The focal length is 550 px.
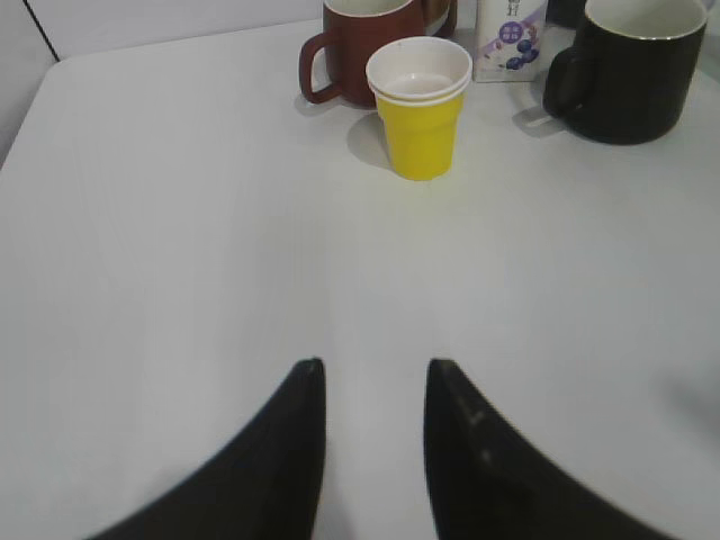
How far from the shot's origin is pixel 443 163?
0.41 m

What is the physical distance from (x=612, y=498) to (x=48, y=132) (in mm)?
525

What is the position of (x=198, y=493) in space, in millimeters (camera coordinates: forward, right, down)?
(70, -20, 31)

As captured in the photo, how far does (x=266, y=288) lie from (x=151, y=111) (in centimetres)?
25.6

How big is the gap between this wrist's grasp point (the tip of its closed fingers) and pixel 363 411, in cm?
18.8

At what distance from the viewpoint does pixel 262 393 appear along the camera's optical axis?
1.029 feet

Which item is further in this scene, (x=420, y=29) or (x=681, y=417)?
(x=420, y=29)

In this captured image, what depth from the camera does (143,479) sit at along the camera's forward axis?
0.29 metres

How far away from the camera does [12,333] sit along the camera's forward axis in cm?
36.1

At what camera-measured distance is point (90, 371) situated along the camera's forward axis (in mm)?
335

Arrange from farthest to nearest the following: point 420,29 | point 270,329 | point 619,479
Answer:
point 420,29, point 270,329, point 619,479

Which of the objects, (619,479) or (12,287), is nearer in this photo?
(619,479)

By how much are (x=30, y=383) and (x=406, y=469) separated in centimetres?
22.9

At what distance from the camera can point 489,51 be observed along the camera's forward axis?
47.2cm

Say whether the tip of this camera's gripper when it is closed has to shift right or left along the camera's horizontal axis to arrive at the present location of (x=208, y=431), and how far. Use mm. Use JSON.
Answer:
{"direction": "left", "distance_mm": 85}

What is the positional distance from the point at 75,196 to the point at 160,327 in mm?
168

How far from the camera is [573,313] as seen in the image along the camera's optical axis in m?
0.33

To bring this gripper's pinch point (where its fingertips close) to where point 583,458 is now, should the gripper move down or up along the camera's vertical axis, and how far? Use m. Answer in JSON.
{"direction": "down", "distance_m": 0.066}

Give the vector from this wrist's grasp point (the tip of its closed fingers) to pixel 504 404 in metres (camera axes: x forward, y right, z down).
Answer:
(0.176, 0.074, 0.046)

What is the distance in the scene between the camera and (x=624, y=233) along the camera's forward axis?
36.6cm

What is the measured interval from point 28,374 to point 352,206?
234mm

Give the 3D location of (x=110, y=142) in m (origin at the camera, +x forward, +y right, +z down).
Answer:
(0.493, -0.220, -0.097)

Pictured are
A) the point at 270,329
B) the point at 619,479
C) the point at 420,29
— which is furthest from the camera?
the point at 420,29

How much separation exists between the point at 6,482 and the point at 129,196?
0.727ft

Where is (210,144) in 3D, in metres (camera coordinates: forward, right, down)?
(0.476, -0.128, -0.092)

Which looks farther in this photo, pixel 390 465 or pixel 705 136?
pixel 705 136

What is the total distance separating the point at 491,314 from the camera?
0.33 m
